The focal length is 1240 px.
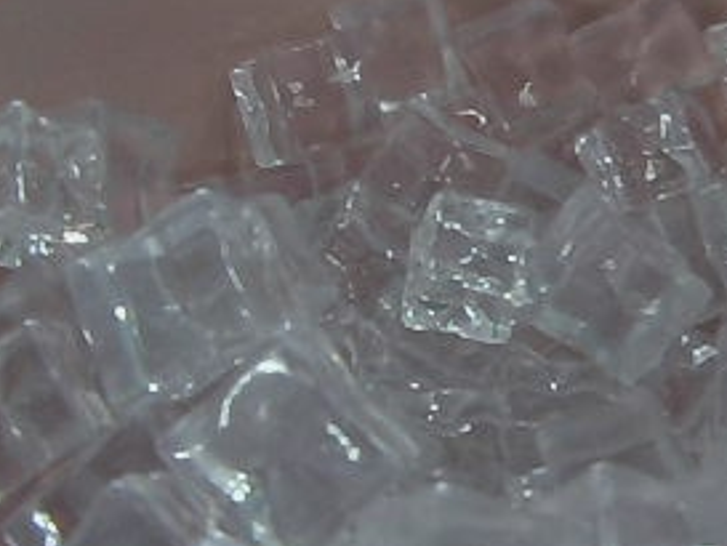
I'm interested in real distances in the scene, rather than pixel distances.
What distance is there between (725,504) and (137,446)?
0.086 m

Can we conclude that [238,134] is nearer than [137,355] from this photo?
No

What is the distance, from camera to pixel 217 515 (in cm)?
17.9

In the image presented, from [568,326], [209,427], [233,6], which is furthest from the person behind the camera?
[233,6]

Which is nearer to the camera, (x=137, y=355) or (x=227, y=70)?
(x=137, y=355)

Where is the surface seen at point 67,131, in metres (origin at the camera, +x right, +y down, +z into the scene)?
(-0.049, -0.024, 0.215)

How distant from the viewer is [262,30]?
0.787 feet

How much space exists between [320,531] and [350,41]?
0.326ft

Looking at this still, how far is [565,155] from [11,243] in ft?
0.325

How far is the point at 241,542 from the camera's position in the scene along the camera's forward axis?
0.578ft

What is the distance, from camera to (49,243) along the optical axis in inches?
8.16

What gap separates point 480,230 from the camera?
0.221 metres

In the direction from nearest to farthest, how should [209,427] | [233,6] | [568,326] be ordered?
1. [209,427]
2. [568,326]
3. [233,6]

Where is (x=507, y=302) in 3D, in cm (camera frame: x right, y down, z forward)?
(2.5, 0.5, 21.4)

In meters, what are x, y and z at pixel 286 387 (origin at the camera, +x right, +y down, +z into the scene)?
(-0.011, 0.017, 0.188)

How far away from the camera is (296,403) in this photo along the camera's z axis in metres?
0.188

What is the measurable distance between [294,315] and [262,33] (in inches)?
2.59

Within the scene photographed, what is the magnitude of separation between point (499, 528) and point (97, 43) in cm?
11.0

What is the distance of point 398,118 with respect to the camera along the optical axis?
0.233 m

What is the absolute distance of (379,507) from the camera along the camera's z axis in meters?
0.182

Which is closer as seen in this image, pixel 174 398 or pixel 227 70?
pixel 174 398

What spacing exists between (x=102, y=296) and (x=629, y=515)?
86 millimetres

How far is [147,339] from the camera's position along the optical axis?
0.198 m
